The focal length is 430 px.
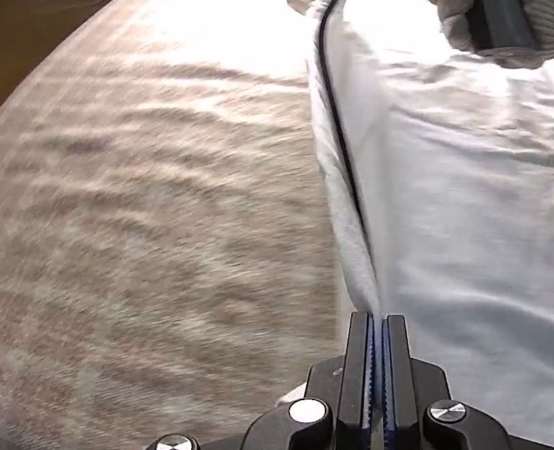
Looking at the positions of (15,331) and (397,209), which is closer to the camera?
(15,331)

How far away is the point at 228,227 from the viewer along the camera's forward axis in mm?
230

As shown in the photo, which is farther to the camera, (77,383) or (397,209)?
(397,209)

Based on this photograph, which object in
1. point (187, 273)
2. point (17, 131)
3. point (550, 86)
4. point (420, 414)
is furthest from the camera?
point (550, 86)

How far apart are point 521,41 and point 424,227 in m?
0.118

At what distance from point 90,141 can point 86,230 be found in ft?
0.266

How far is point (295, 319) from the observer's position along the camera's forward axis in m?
0.192

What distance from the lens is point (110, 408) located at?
166 millimetres

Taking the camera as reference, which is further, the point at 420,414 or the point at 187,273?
the point at 187,273

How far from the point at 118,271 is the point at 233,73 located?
0.203 m

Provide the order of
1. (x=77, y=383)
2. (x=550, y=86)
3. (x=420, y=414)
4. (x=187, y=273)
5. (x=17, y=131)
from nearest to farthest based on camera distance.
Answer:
(x=420, y=414) → (x=77, y=383) → (x=187, y=273) → (x=17, y=131) → (x=550, y=86)

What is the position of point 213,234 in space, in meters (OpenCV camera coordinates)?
(-0.034, 0.005, 0.227)

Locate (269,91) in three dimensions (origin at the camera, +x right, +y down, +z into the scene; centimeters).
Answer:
(-0.8, -10.4, 32.6)

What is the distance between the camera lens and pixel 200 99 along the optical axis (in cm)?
31.5

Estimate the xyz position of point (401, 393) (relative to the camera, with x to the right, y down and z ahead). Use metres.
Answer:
(0.026, 0.037, 0.085)

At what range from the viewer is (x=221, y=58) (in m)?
0.361

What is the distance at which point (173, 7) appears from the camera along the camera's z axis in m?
0.439

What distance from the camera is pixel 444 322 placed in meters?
0.181

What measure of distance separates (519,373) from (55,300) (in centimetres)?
22.8

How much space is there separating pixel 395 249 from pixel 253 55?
0.789 feet

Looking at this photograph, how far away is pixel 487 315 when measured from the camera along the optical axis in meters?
0.182

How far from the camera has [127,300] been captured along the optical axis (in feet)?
0.660

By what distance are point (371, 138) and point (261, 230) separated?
0.332ft
